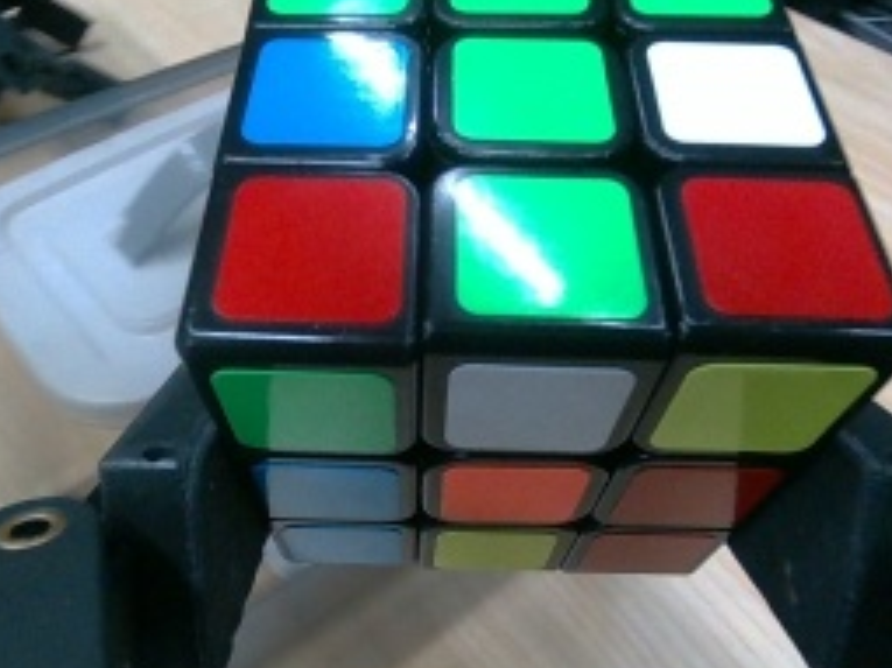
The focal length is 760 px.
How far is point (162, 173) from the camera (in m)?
0.400
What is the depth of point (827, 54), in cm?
48.6
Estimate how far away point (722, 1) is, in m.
0.078
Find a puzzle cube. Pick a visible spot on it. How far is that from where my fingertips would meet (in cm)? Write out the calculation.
Where the fingertips would meet: pixel (475, 393), depth ~ 11.2 cm
Puzzle cube: pixel (533, 229), depth ~ 6.5 cm
Ahead = object depth - fingertip depth = 6.5 - 11.2 = -4.7 cm
Right of the fingertips ~ 0.1 cm
Down from the fingertips ~ -1.7 cm
Total distance = sqrt(ahead**2 + right**2 + down**2) = sqrt((-4.7)**2 + 0.1**2 + (-1.7)**2) = 5.0 cm
